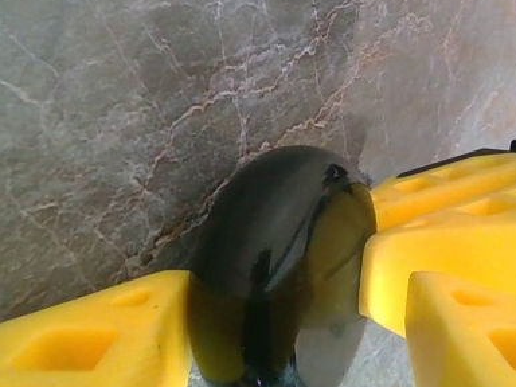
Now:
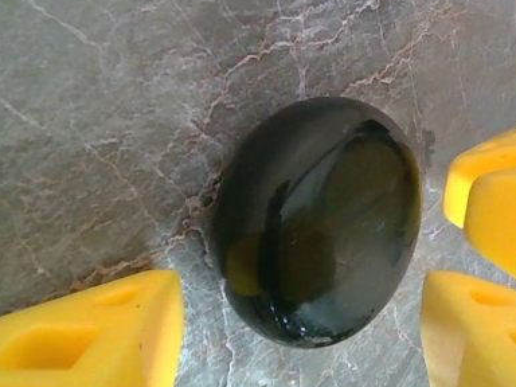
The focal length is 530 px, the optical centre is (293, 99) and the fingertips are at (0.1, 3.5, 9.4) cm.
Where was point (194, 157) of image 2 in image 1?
[135, 215]
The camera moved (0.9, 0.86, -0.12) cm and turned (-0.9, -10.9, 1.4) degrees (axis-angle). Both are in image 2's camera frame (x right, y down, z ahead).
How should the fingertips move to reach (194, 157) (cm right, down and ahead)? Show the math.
Same point in image 1: (135, 215)
Lens distortion: small
With the camera's turn undone = (135, 215) rotated by (0.9, 10.9, -1.4) degrees = (243, 205)
Disparity in x = 243 − 194 = 49 px
Pixels from centre = 243 − 293 = -50 px
Depth = (focal length × move right − pixels from centre × move ahead) / disparity = (530 × 0.9 − (-50) × (-0.12)) / 49 = (477 − 6) / 49 = 471 / 49 = 9.6 cm
Right of the camera = (x − centre x) × depth / focal length = (194 − 293) × 9.6 / 530 = -1.8 cm
Down from the camera = (y − centre y) × depth / focal length = (157 − 99) × 9.6 / 530 = 1.1 cm
From the fingertips = (right, down, depth) − fingertips = (-1.8, 1.1, 9.6) − (0.1, 3.5, 9.4) = (-1.9, -2.4, 0.2) cm
Between the fingers? no
